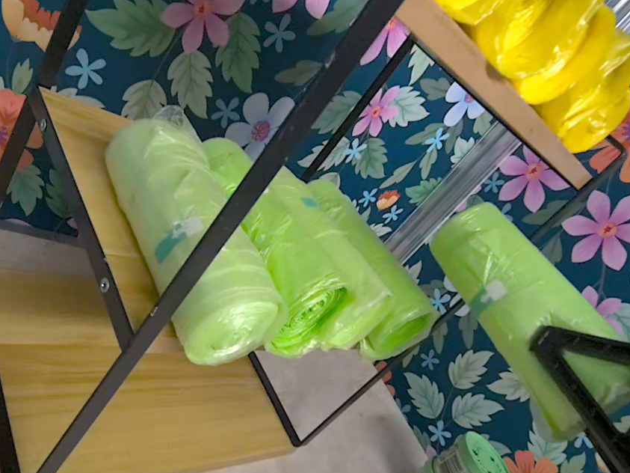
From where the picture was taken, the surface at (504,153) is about 0.794 m away.
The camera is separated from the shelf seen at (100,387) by 0.238 m.
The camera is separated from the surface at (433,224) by 0.828 m.
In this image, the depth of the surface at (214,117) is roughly 0.549 m.
